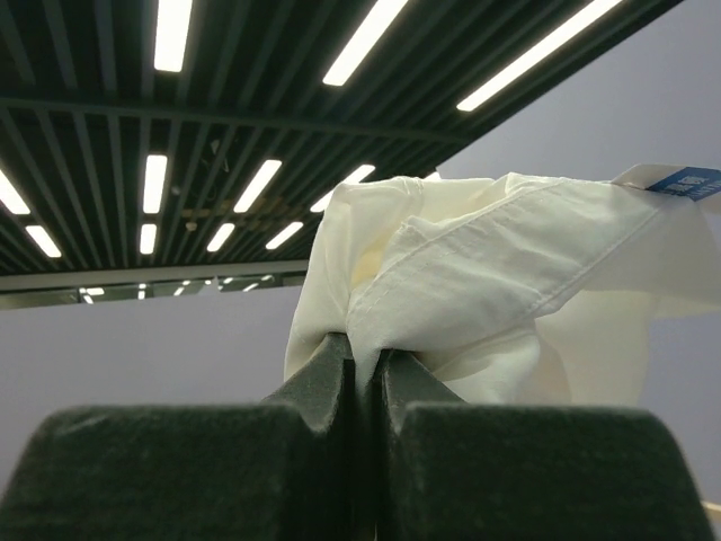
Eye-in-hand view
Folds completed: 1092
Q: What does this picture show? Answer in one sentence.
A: A pair of dark gripper fingers pinches a piece of white fabric in a room with a dark slatted ceiling.
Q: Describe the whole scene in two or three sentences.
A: Two dark gripper fingers at the bottom of the view hold a bunched white cloth with a blue tag at its edge. Behind it are plain pale grey surfaces. Overhead is a dark slatted ceiling with rows of bright, long lights.
Q: Which is the more faraway one, the spot at pixel (33, 132) or the point at (484, 271)?
A: Between the spot at pixel (33, 132) and the point at (484, 271), the greater distance from the camera belongs to the spot at pixel (33, 132).
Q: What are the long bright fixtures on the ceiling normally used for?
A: Lighting the room
Q: Guess how far the spot at pixel (210, 170) is from the lens.
A: The camera sees the spot at pixel (210, 170) at a depth of 10.1 feet.
Q: Give the depth of the spot at pixel (197, 91) relative to the camera.
A: From the viewpoint of this photo, the spot at pixel (197, 91) is 7.9 feet away.
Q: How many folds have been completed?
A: 1092 folds have been completed.
Q: Which is at a greater distance from the camera, the spot at pixel (300, 353) or the spot at pixel (81, 159)?
A: Measured from the camera, the farther of the spot at pixel (300, 353) and the spot at pixel (81, 159) is the spot at pixel (81, 159).
